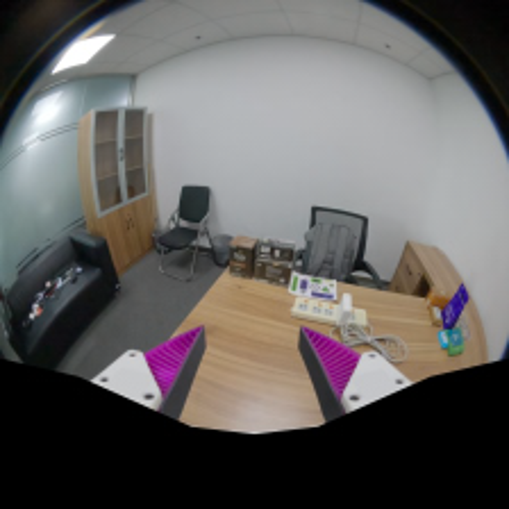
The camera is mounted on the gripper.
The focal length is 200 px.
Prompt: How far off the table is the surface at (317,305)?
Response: roughly 1.2in

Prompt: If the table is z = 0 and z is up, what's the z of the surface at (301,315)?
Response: roughly 0.8in

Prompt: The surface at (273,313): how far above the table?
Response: roughly 0.0in

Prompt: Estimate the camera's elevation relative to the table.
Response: roughly 19.7in

